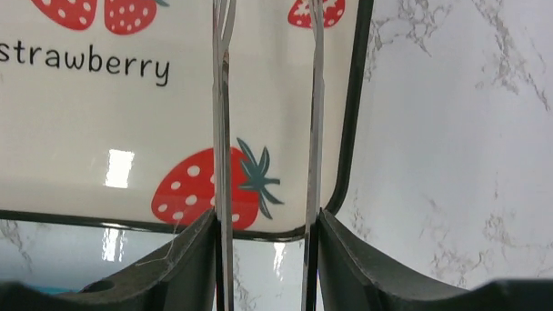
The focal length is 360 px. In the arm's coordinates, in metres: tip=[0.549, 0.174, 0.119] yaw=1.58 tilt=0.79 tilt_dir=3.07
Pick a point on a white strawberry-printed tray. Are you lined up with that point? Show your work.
White strawberry-printed tray: at (97, 41)
Where the gripper would land if lowered straight down: (256, 187)
Gap right in the picture ≈ -0.101 m
Gap up in the picture ≈ 0.097 m
Picture right, in the arm's axes = (cos(yaw), sin(yaw)) = (cos(1.58), sin(1.58)) = (-0.009, 1.000)
Picture up, in the arm's axes = (-sin(yaw), cos(yaw)) = (-1.000, -0.009)
Move = gap right × picture right + gap up × picture up = -0.101 × (-0.009, 1.000) + 0.097 × (-1.000, -0.009) = (-0.096, -0.102) m
Goal = tip + move = (0.549, 0.174) + (-0.096, -0.102) = (0.453, 0.072) m
Distance to move = √((-0.096)² + (-0.102)²) = 0.140 m
Lined up (within 0.02 m)? 0.140 ≥ 0.02, so no
